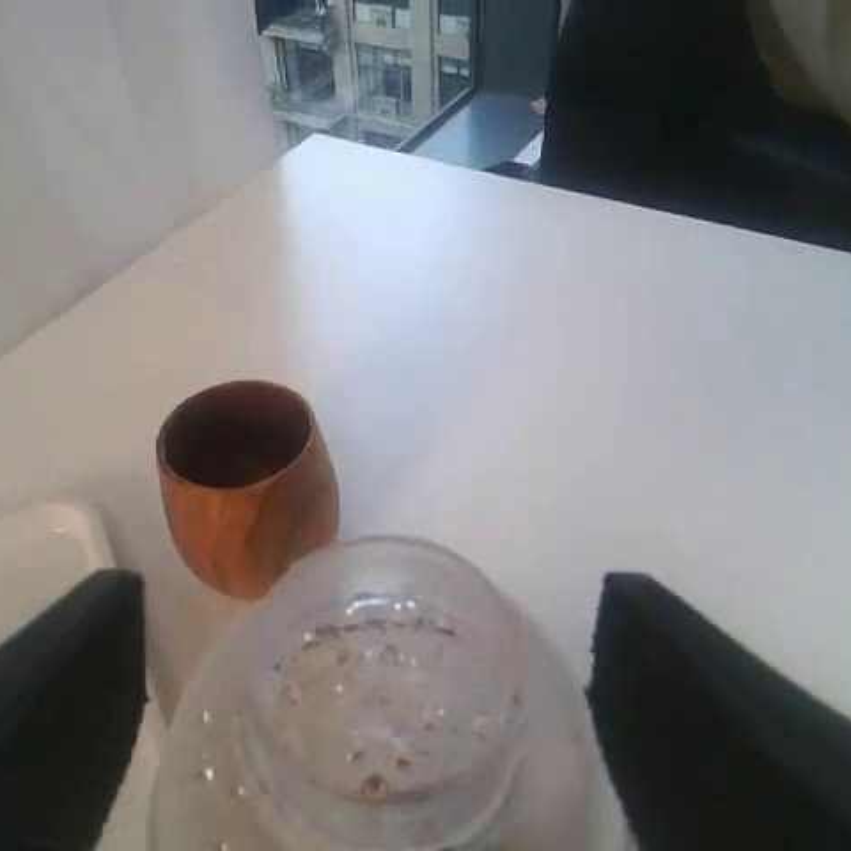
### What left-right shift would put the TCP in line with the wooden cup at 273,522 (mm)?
left 35

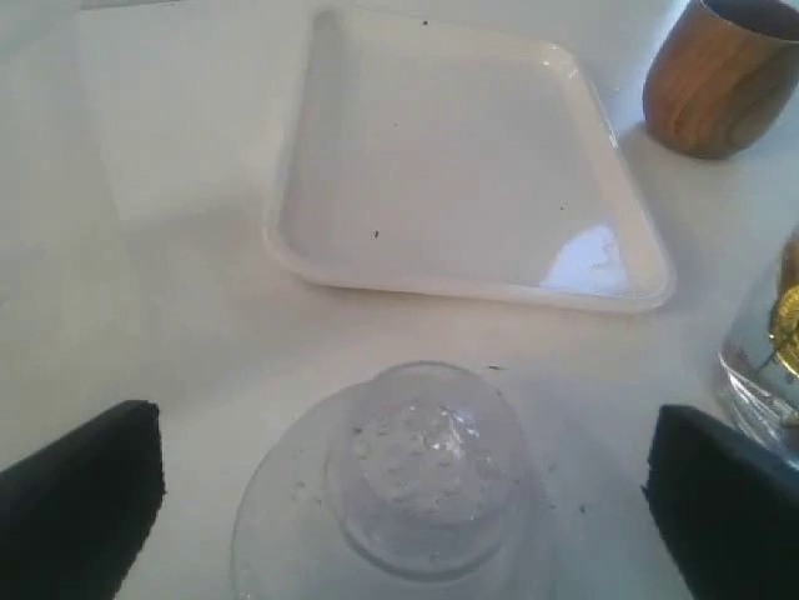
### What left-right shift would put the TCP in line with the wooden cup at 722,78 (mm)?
right 169

